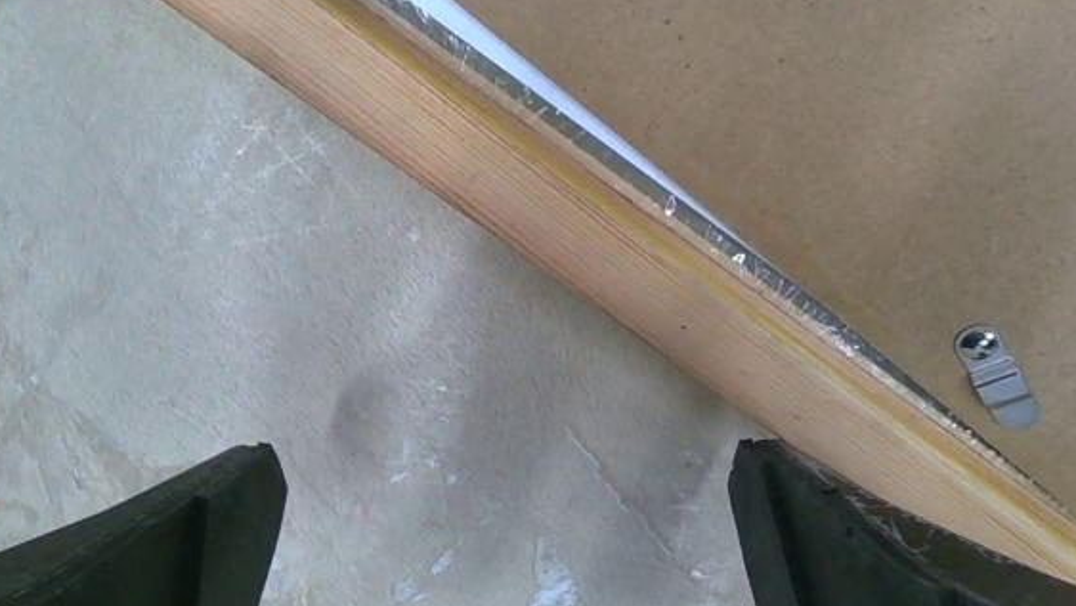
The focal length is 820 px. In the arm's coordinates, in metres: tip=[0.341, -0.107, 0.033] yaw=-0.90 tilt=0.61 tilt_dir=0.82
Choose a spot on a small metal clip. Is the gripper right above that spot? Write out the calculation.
Small metal clip: pixel (983, 348)
Going straight down, the gripper lands at: (523, 426)
Gap right in the picture: about 0.084 m
Gap up in the picture: about 0.021 m
Picture right, in the arm's axes = (cos(yaw), sin(yaw)) = (cos(-0.90), sin(-0.90)) = (0.622, -0.783)
Picture up, in the arm's axes = (-sin(yaw), cos(yaw)) = (0.783, 0.622)
Move = gap right * picture right + gap up * picture up = 0.084 * (0.622, -0.783) + 0.021 * (0.783, 0.622) = (0.069, -0.053) m
Target = tip + move = (0.341, -0.107) + (0.069, -0.053) = (0.410, -0.160) m
Distance to move = sqrt(0.069^2 + (-0.053)^2) = 0.087 m
Lined up (within 0.02 m)? 0.087 >= 0.02, so no
